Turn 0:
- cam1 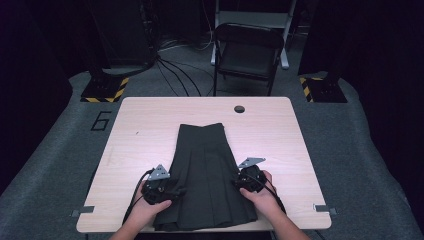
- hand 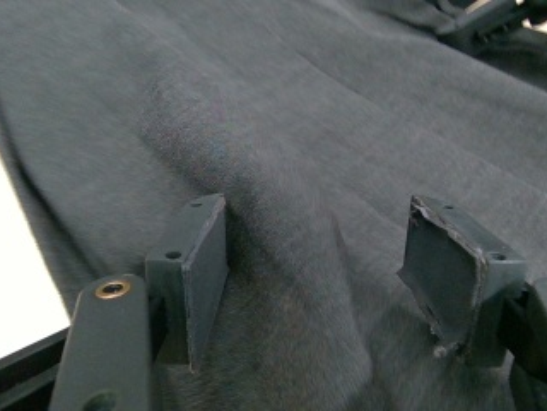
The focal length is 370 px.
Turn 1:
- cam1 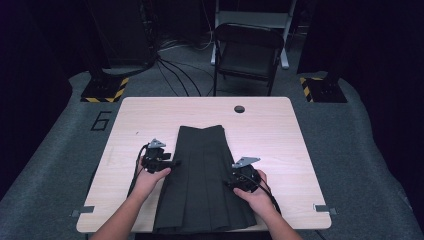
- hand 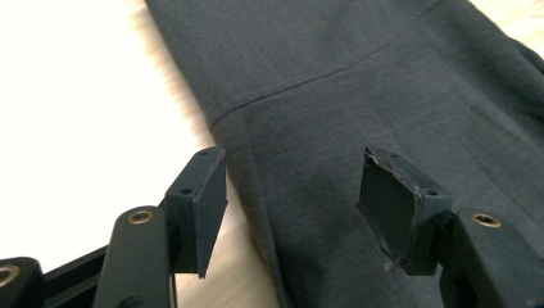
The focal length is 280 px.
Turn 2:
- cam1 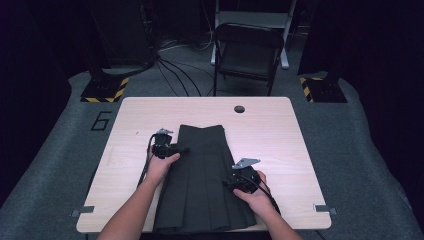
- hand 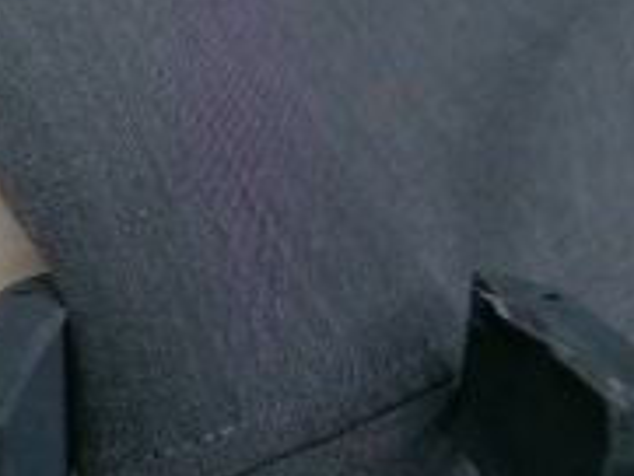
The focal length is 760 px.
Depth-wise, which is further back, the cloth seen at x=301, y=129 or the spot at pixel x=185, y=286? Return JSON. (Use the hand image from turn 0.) {"value": "cloth seen at x=301, y=129"}
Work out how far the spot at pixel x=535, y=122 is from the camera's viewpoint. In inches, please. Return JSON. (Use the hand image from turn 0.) {"value_in": 7.0}
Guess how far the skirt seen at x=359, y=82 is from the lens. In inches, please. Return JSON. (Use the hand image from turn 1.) {"value_in": 6.9}
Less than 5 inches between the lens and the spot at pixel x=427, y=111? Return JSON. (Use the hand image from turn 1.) {"value": false}
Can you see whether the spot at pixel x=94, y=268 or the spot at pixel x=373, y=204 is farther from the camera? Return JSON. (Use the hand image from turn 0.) {"value": "spot at pixel x=373, y=204"}
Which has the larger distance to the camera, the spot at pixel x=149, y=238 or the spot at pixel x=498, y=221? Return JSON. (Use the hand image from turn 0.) {"value": "spot at pixel x=498, y=221"}
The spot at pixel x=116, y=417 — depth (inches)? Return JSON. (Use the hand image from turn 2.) {"value_in": 3.6}
